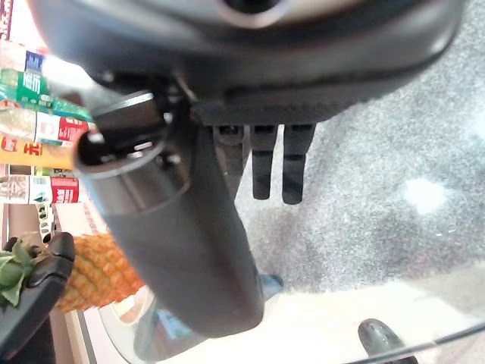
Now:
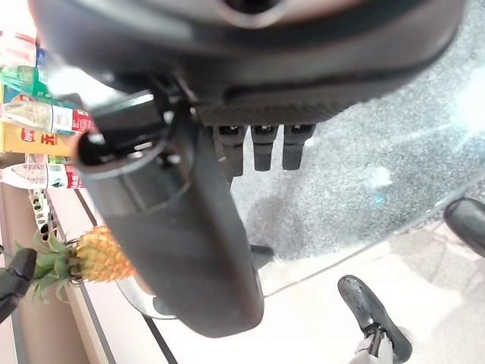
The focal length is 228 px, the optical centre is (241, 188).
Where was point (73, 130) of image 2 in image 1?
[59, 139]
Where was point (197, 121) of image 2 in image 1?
on the gripper
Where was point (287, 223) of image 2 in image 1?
[299, 249]
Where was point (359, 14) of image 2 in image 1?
on the gripper
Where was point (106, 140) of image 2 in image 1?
on the gripper
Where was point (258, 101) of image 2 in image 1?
on the gripper
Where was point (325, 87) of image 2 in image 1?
on the gripper
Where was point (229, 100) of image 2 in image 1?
on the gripper
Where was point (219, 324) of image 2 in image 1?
on the gripper
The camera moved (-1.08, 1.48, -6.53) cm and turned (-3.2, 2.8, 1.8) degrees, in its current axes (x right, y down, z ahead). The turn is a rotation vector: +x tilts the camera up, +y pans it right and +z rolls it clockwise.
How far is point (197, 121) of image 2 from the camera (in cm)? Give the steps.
Match in image 1: it moves with the camera, so can't triangulate
Estimated depth: about 5.9 cm
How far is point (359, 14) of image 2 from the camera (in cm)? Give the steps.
Match in image 1: it moves with the camera, so can't triangulate
Estimated depth: about 3.9 cm
